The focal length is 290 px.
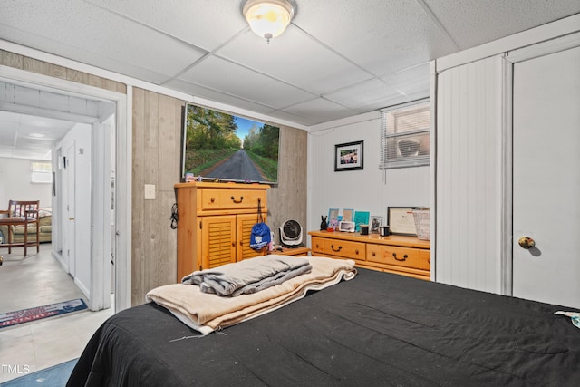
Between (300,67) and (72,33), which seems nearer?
(72,33)

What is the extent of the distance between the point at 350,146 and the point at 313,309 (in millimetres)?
3101

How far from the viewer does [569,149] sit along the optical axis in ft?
6.07

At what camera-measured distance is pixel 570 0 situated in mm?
1683

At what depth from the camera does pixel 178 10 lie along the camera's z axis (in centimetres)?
174

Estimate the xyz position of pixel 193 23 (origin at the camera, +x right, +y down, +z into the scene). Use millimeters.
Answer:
(-616, -1087, 1864)

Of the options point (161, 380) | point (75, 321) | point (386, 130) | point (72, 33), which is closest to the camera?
point (161, 380)

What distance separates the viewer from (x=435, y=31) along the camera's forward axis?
6.51 feet

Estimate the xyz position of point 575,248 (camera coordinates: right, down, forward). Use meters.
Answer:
(1.79, 0.35, 1.83)

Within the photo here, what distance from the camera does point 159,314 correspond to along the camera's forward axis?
1149 mm

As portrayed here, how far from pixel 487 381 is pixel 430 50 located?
2230mm

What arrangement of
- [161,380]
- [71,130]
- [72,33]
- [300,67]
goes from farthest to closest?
[71,130] → [300,67] → [72,33] → [161,380]

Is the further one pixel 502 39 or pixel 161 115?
pixel 161 115

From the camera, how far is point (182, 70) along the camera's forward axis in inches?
100.0

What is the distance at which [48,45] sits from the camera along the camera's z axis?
2.13 m

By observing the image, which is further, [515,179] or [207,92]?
[207,92]

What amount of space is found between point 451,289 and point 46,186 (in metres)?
12.3

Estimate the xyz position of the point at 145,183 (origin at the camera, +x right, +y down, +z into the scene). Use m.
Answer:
(-1.38, -0.10, 2.79)

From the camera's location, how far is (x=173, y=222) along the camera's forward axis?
9.76 feet

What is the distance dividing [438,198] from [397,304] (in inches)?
56.1

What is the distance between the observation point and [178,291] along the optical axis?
4.09ft

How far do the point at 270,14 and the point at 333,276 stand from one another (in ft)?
5.00

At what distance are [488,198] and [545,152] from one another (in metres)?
0.44
